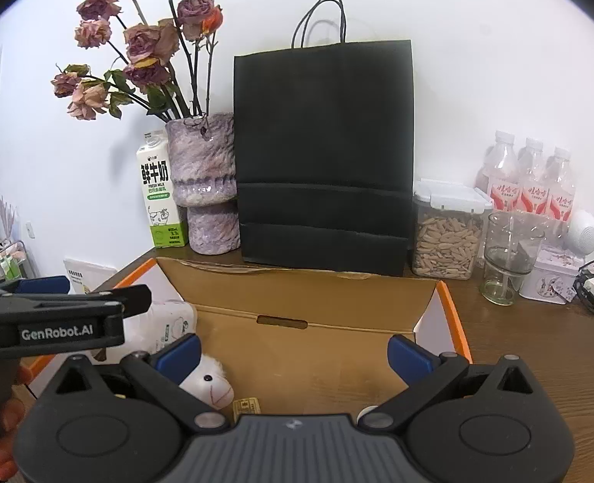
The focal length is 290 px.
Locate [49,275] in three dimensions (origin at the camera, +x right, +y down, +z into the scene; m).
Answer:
(-1.283, 0.136, 1.066)

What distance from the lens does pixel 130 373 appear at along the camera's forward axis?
0.07m

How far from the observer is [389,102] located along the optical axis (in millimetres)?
308

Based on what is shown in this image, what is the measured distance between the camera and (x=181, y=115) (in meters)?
0.41

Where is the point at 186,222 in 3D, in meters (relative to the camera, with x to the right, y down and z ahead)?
(-0.221, -0.040, 0.545)

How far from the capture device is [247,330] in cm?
30.4

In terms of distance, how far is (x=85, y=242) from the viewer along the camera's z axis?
0.82m

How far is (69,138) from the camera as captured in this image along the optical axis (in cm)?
66.3

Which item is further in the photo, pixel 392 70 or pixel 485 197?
pixel 485 197

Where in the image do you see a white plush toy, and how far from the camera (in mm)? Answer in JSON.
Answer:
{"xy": [212, 383], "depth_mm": 186}

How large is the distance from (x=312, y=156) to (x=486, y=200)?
251mm

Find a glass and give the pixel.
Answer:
(509, 256)

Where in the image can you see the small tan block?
(245, 407)

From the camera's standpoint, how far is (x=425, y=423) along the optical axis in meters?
0.05

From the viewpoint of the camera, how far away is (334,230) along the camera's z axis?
1.320ft

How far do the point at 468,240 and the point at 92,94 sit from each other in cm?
60.6

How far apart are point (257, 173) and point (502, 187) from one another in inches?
14.60

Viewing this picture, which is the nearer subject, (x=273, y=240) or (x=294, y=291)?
(x=294, y=291)

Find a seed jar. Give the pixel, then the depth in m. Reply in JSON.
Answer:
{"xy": [447, 233], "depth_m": 0.355}

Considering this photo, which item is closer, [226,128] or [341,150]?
[341,150]

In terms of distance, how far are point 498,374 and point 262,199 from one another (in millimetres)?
387
